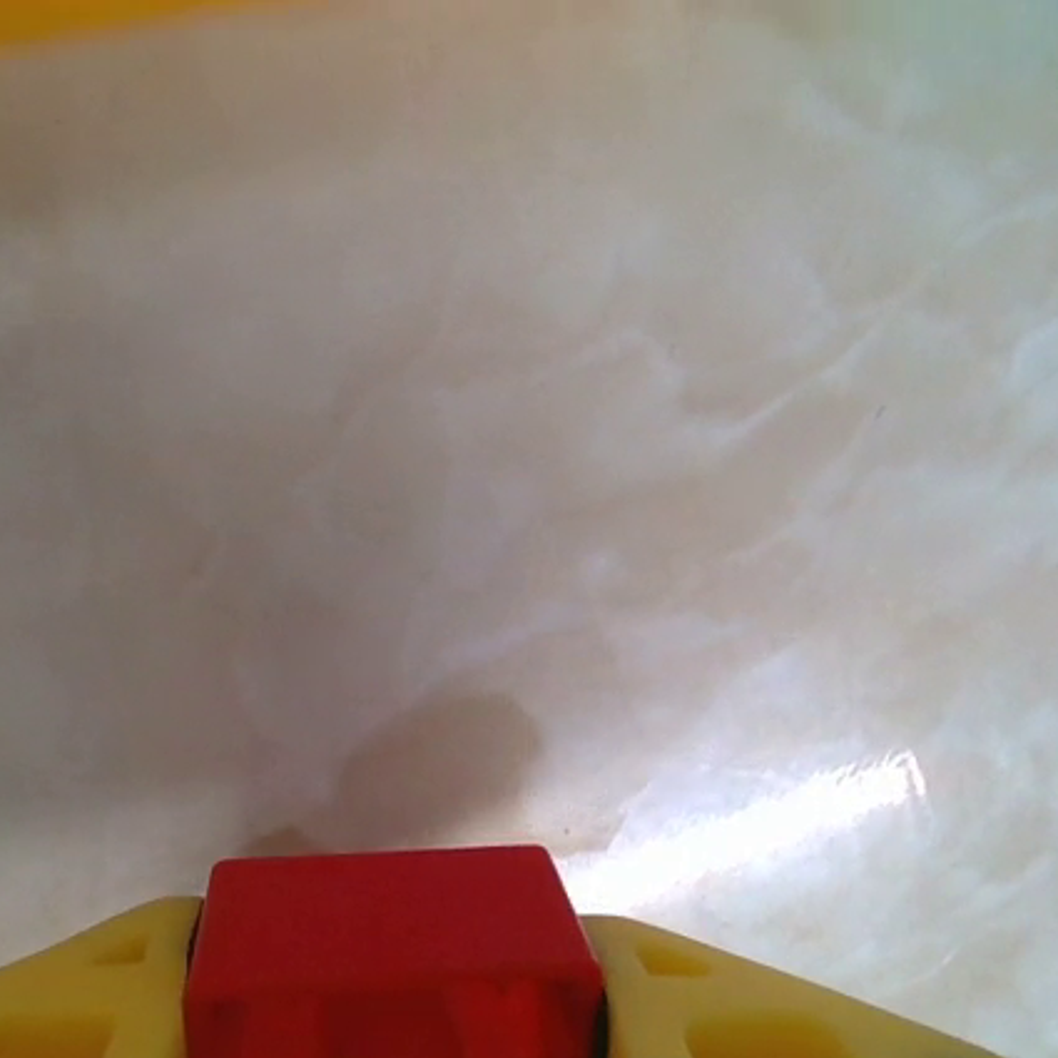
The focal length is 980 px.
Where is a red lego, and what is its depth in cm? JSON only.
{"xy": [394, 1006], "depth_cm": 7.3}
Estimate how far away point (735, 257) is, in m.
0.110
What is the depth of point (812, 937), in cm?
12.8
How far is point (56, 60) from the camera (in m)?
0.100
